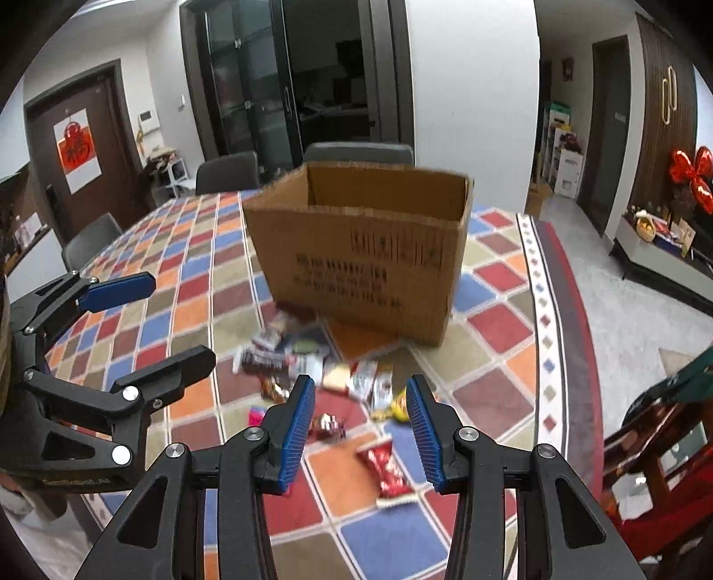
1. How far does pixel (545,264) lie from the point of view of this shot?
39.2cm
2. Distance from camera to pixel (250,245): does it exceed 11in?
yep
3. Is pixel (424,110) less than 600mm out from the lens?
nope
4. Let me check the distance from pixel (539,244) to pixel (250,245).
56.9cm
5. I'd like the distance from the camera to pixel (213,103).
136.4cm
